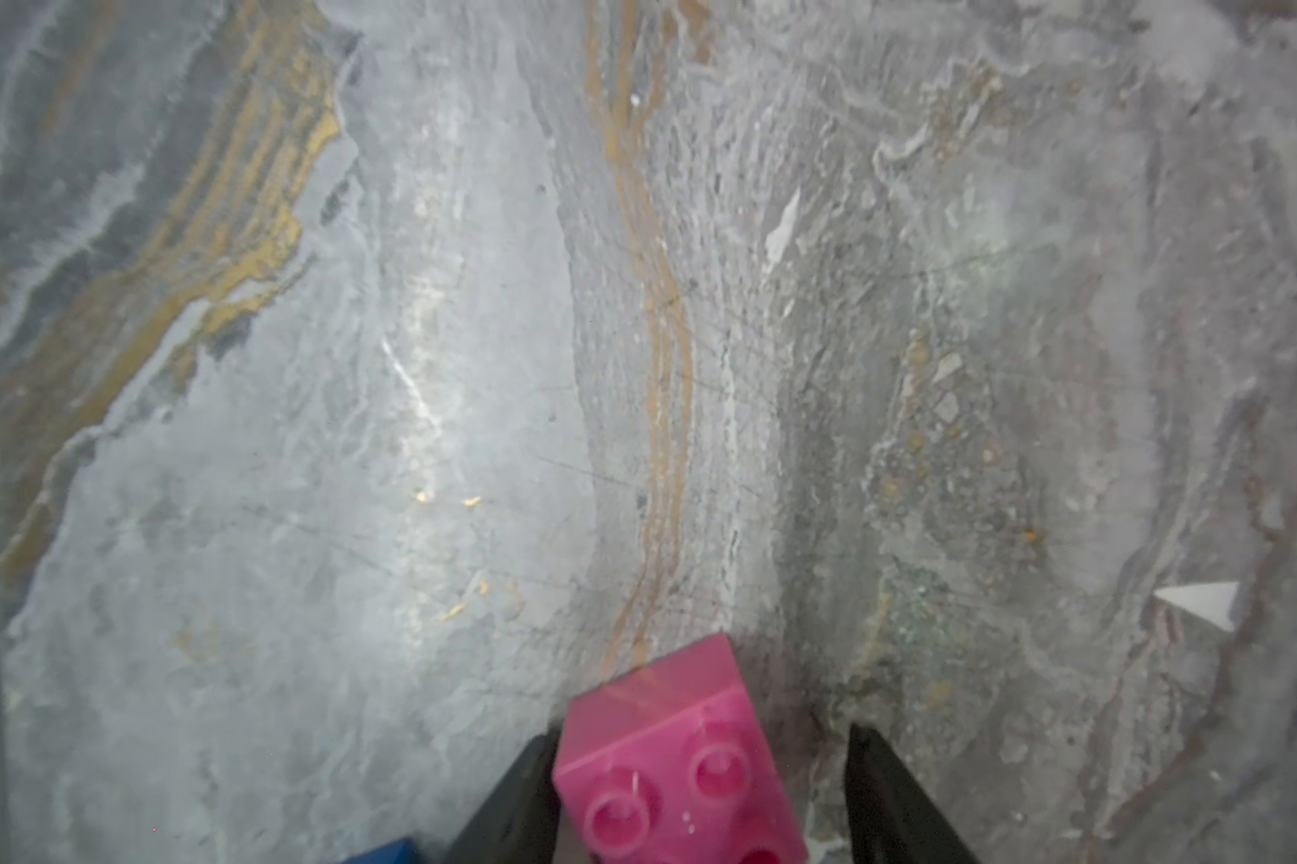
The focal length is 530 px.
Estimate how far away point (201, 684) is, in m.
0.091
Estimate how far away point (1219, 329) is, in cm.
10.2
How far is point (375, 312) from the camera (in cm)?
8.7
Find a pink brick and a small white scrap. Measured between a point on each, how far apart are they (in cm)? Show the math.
Pink brick: pixel (665, 777), depth ≈ 7.9 cm
Small white scrap: pixel (1205, 600), depth ≈ 10.8 cm
Difference in the image plane ≈ 11.1 cm
Depth difference = 10.8 - 7.9 = 2.9 cm
Straight-line distance = sqrt(difference in the image plane^2 + depth difference^2) = sqrt(11.1^2 + 2.9^2) = 11.5 cm
